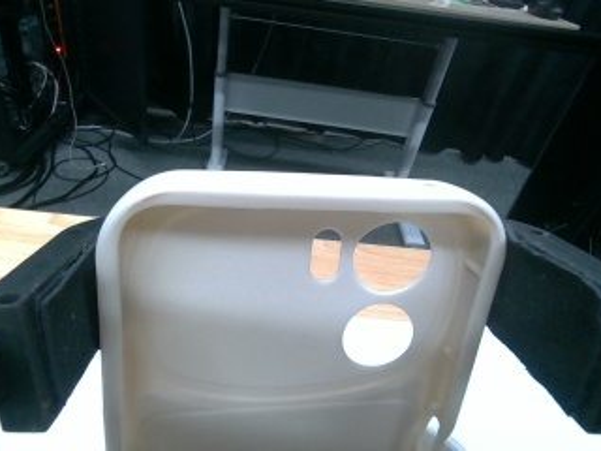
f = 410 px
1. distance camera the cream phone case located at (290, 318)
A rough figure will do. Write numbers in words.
Eight centimetres
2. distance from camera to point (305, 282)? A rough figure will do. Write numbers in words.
Eight centimetres
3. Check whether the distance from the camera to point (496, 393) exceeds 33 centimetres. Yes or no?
No
